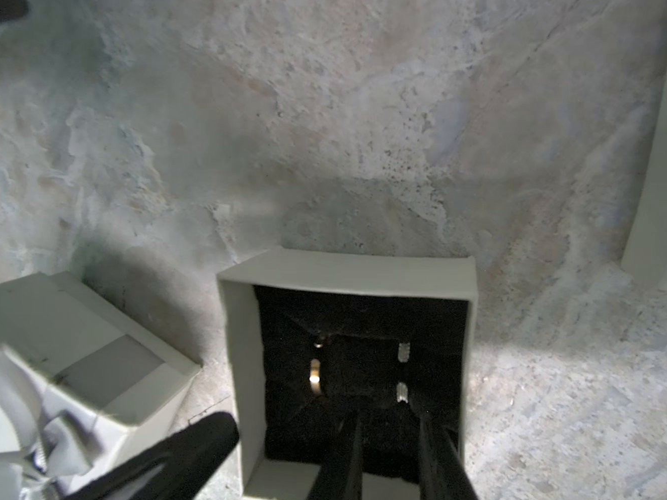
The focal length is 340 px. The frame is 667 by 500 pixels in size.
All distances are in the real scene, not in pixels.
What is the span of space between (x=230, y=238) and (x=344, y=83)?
0.230ft

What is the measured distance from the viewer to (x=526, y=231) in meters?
0.102

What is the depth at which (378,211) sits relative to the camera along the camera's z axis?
118mm

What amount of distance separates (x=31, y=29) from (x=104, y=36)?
0.034 metres

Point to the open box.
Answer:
(349,269)

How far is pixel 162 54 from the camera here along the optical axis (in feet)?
0.438

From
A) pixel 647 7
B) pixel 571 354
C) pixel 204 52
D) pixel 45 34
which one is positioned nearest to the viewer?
pixel 647 7

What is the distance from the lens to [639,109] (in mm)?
84

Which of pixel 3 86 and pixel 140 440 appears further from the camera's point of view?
pixel 3 86

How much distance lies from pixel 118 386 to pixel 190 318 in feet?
0.105

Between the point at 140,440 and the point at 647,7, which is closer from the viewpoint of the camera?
the point at 647,7

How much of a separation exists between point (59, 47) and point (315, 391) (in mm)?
157

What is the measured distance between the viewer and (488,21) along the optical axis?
9.4 cm

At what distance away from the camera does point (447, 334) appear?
97mm

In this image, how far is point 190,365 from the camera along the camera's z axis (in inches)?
6.08

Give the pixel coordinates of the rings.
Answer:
[315, 377]

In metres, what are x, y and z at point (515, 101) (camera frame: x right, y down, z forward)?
(0.056, -0.042, 0.095)

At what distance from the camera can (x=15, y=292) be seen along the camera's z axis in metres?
0.146

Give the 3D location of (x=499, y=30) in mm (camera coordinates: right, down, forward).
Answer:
(50, -61, 93)
